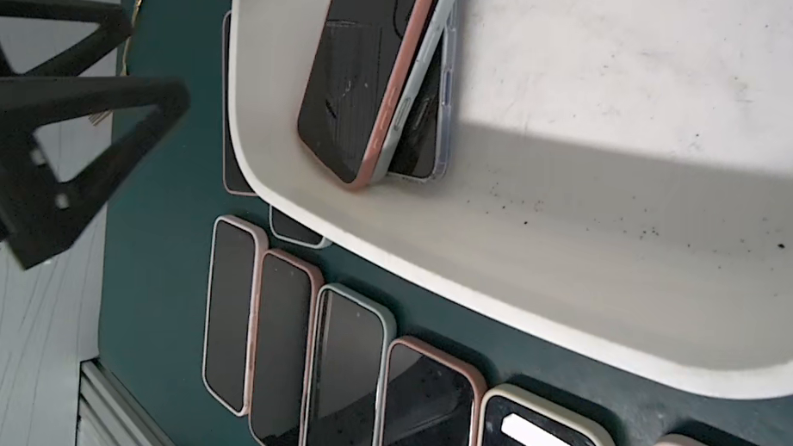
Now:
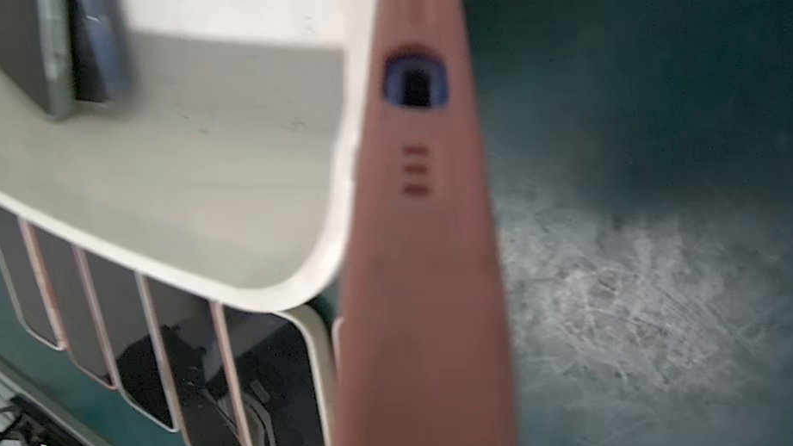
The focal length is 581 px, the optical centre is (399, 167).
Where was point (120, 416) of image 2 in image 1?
out of view
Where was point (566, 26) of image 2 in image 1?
out of view
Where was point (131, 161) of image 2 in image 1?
[458, 234]
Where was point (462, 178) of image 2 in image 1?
moved
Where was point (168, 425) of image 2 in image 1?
out of view
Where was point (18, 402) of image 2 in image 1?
out of view
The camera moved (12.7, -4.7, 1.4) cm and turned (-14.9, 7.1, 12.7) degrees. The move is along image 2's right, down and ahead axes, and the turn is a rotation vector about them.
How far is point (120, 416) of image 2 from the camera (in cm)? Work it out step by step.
Match in image 1: out of view, so can't triangulate
Estimated depth ≈ 49.6 cm
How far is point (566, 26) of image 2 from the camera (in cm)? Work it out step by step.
Match in image 1: out of view, so can't triangulate
Estimated depth ≈ 18.5 cm
